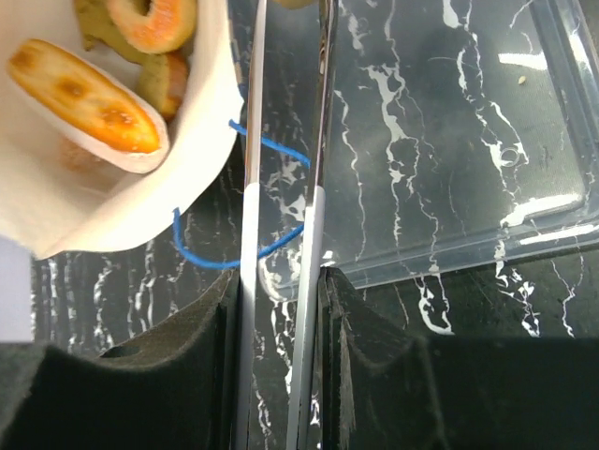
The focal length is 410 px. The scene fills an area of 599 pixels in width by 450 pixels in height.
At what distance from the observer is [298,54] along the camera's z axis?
34.1 centimetres

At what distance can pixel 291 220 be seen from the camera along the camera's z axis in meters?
0.34

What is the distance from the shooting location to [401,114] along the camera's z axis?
27.7 cm

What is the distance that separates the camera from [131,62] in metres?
0.42

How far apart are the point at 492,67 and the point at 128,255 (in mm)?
437

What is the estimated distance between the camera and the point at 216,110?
0.945 ft

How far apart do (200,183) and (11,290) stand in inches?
25.46

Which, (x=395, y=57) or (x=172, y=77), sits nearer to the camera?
(x=395, y=57)

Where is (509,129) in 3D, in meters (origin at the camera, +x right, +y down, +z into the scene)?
(0.122, -0.055, 0.233)

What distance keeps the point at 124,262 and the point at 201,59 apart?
0.883 feet

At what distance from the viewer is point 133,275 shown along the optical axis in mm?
488

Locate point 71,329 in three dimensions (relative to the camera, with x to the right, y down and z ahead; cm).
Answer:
(-33.4, 15.3, 59.4)

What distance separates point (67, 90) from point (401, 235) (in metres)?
0.34

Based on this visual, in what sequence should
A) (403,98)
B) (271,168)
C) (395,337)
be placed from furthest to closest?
(271,168) > (403,98) > (395,337)

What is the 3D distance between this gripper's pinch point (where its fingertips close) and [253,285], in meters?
0.03

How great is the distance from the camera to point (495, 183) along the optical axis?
23.7cm

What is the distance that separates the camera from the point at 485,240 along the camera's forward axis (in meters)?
0.24

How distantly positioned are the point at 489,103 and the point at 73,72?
35.9 centimetres

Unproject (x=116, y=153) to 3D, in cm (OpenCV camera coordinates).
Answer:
(-17.0, -6.7, 38.0)

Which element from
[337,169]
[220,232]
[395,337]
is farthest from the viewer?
[220,232]

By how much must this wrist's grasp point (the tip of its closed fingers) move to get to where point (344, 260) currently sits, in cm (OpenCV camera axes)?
(4.0, 0.7, 15.1)

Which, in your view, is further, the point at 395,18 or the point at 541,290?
the point at 395,18

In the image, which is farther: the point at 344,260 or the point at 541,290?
the point at 344,260

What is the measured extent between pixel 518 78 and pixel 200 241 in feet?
1.00

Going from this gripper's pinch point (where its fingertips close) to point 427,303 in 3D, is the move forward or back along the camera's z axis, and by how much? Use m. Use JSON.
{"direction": "forward", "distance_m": 0.110}

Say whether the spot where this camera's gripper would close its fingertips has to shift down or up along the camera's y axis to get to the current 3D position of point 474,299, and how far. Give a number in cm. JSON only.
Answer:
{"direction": "down", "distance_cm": 2.6}

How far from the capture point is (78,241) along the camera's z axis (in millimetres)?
272
